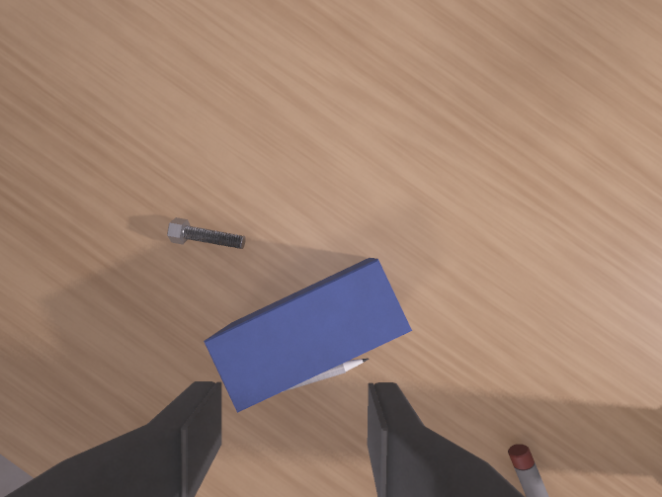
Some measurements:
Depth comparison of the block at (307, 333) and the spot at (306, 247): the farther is the spot at (306, 247).
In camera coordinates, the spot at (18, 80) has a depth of 32.1 cm.
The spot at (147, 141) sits 31.9 cm from the camera.
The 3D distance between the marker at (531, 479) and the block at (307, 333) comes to 22.7 cm.
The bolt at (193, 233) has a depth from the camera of 30.2 cm.
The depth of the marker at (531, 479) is 29.3 cm.
